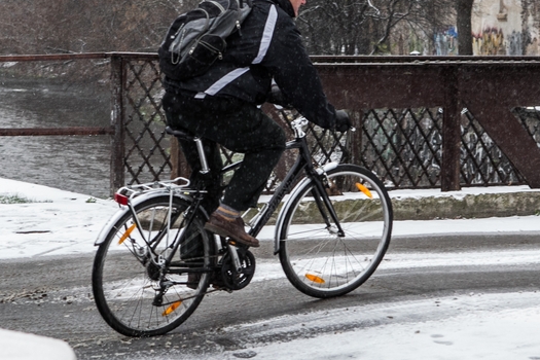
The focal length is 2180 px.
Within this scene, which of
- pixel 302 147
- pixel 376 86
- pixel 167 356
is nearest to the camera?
pixel 167 356

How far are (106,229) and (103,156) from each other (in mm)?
43384

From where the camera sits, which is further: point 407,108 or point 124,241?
point 407,108

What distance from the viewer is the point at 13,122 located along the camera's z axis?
59265mm

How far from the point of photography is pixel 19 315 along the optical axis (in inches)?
436

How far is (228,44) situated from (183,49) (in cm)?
25

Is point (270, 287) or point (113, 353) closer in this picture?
point (113, 353)

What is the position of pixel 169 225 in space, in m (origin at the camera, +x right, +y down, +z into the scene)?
(-0.47, 0.21, 10.07)

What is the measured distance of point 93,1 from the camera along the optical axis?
7167 cm

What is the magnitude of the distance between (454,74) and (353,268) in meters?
5.63

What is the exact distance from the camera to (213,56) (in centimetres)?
990

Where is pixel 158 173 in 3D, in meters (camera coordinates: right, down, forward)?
(-0.91, -0.05, 17.75)

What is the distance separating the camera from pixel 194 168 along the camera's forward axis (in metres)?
10.4

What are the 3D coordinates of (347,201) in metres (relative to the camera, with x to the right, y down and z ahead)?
(0.41, 0.11, 11.65)

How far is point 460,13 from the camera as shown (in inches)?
2223

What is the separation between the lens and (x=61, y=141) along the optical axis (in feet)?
197

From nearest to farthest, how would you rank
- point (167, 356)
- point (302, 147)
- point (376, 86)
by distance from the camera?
point (167, 356) < point (302, 147) < point (376, 86)

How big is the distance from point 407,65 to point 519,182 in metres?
2.18

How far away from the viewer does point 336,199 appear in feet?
37.3

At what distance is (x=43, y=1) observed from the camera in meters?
78.4

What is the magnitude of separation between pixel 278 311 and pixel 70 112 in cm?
5370

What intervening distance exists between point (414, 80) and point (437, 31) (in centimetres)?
4730

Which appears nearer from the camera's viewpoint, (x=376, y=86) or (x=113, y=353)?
(x=113, y=353)
